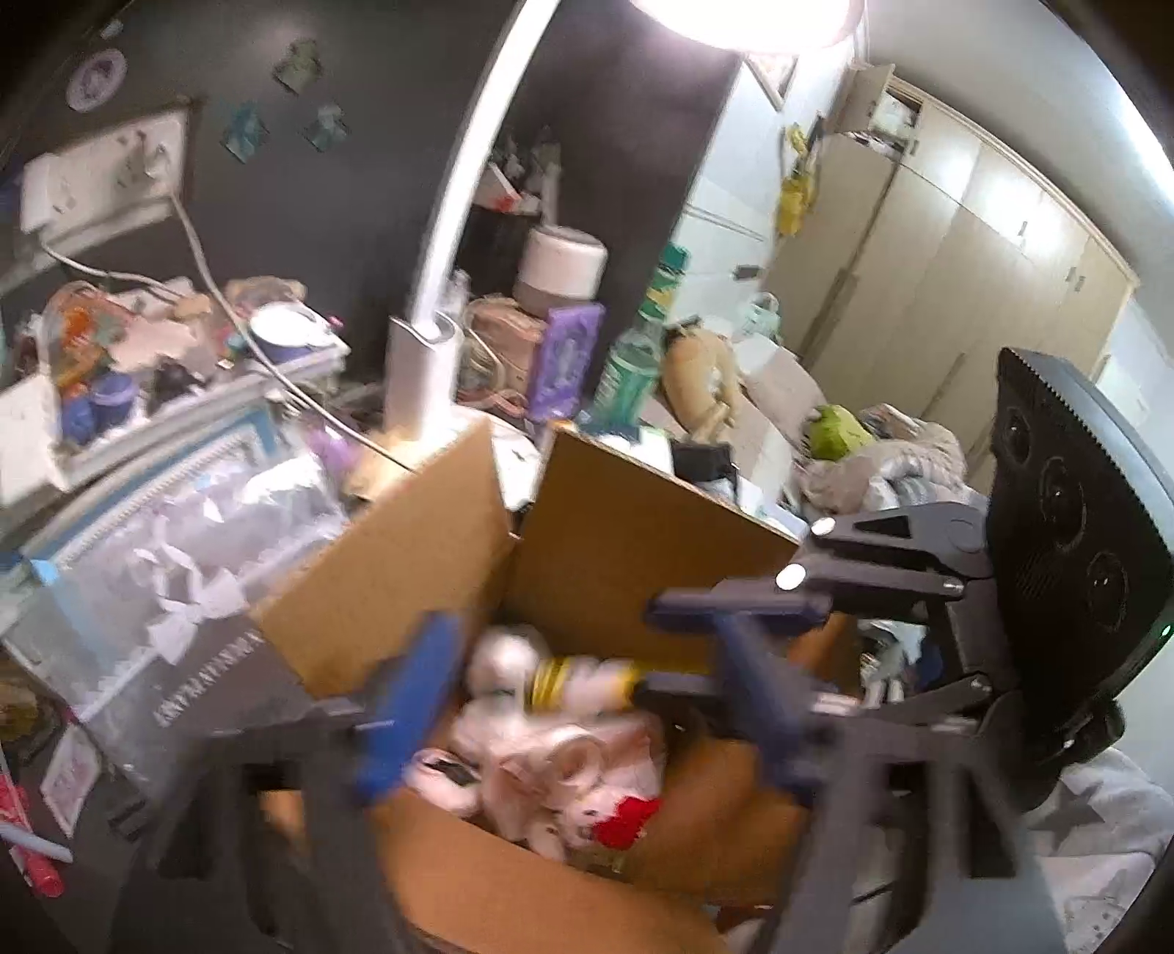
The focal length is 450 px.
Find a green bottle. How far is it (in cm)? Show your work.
Position in the image: (629, 379)
Edges: (609, 356), (658, 374)
Span in pixels = √((658 − 609)² + (374 − 356)²) = 52 px
True span ≈ 5.0 cm
Distance from the camera = focal length × true span ÷ span in pixels = 450 × 5.0 ÷ 52 = 43.3 cm
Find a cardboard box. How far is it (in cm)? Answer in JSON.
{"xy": [613, 531], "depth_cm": 21.2}
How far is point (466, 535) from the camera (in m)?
0.188
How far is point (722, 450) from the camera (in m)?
0.436
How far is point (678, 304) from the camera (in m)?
0.883
